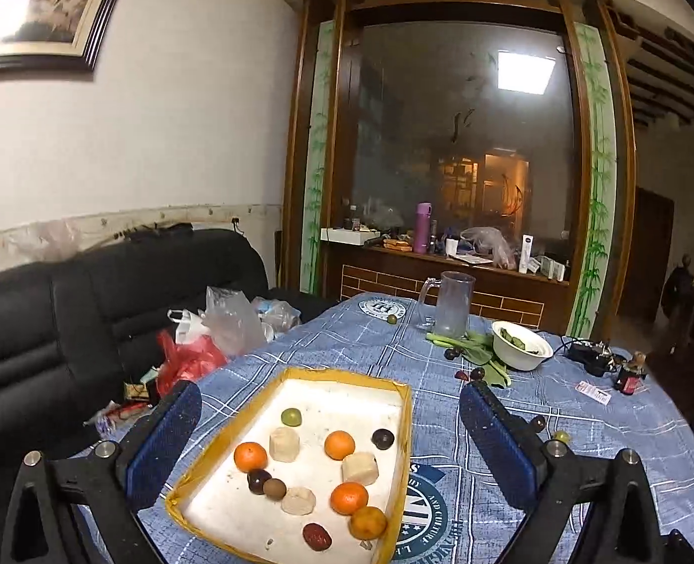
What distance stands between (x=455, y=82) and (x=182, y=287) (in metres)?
1.56

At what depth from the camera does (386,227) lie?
160.2 centimetres

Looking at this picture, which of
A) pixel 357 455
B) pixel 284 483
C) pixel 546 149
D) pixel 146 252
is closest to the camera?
pixel 284 483

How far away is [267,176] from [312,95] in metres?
0.57

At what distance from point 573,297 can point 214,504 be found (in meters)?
1.43

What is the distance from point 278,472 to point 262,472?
0.03 metres

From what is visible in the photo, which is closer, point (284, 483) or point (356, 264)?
point (284, 483)

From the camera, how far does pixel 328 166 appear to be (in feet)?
4.85

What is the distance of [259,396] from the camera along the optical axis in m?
0.36

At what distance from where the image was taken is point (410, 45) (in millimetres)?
1261

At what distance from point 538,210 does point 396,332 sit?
104.9 cm

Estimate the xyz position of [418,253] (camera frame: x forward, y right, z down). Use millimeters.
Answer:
(1344, 319, -129)

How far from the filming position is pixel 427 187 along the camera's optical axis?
1.44m

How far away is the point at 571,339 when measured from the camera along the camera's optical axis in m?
0.68

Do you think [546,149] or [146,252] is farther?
[546,149]

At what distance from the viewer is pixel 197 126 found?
1.23 metres

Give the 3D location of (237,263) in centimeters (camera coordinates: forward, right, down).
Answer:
(134.7, -50.3, -8.6)

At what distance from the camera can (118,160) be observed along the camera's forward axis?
911 millimetres

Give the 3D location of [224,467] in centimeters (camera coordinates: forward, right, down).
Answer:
(26.8, -13.0, 20.0)

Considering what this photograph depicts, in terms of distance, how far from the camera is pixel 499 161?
123.3 cm

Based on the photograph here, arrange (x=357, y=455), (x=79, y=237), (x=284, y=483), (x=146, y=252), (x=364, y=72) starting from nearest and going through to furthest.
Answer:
(x=284, y=483) < (x=357, y=455) < (x=79, y=237) < (x=146, y=252) < (x=364, y=72)

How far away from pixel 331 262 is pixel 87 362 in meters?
1.20

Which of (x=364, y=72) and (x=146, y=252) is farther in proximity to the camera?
(x=364, y=72)
